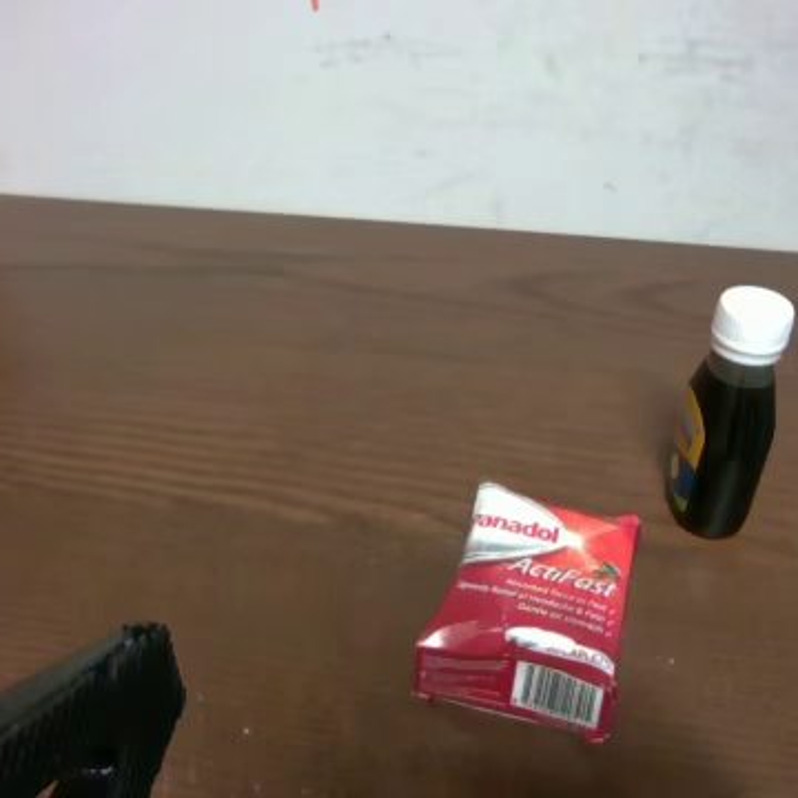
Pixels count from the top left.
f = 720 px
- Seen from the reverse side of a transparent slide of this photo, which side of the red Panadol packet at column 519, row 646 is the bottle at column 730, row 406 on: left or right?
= left
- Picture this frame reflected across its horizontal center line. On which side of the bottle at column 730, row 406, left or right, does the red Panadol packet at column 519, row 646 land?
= left
